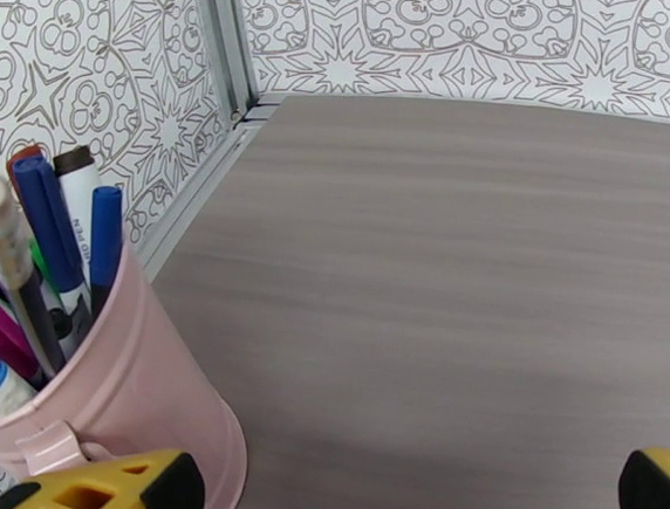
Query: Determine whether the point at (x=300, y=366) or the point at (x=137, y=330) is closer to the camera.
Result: The point at (x=137, y=330).
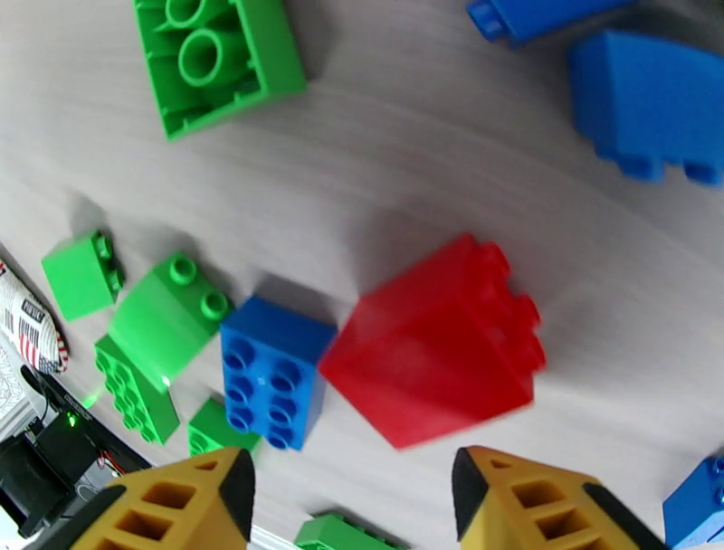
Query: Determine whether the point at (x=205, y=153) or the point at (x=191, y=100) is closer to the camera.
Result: The point at (x=191, y=100).
